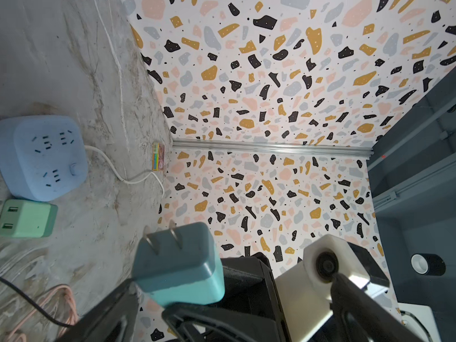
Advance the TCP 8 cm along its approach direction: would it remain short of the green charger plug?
Yes
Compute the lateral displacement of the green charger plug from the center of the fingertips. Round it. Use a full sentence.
Seen from the wrist camera, the green charger plug is offset from the fingertips by 24 cm left.
